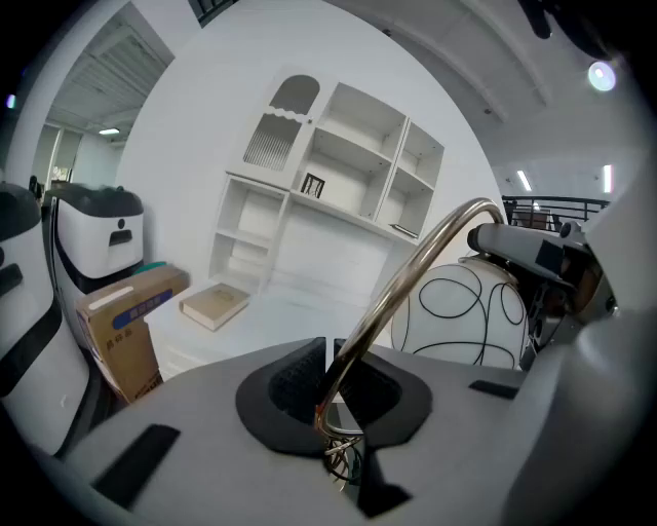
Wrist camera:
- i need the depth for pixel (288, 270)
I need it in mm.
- Roughly 924 millimetres.
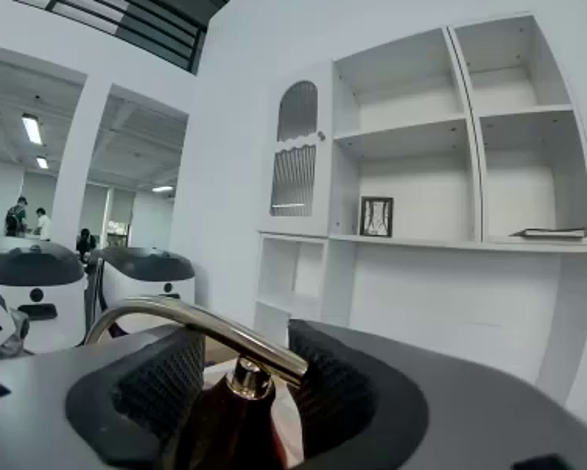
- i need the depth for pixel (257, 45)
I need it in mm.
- Roughly 1414 millimetres.
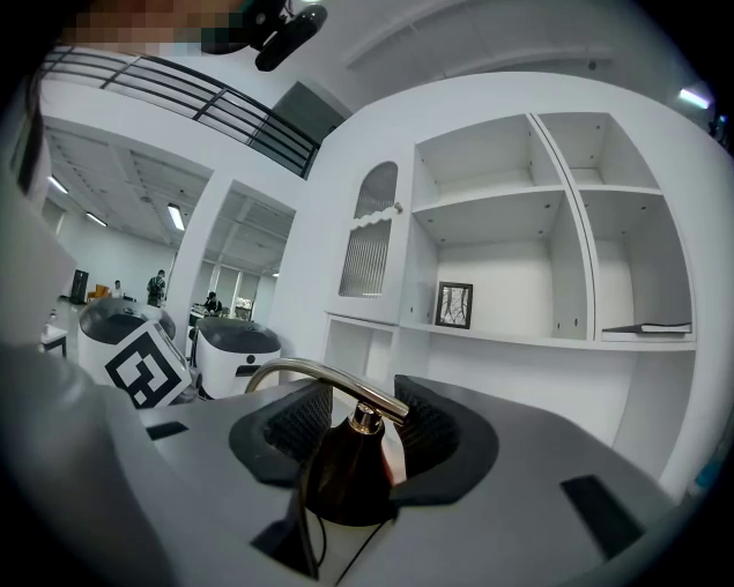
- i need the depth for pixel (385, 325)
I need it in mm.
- Roughly 448 millimetres.
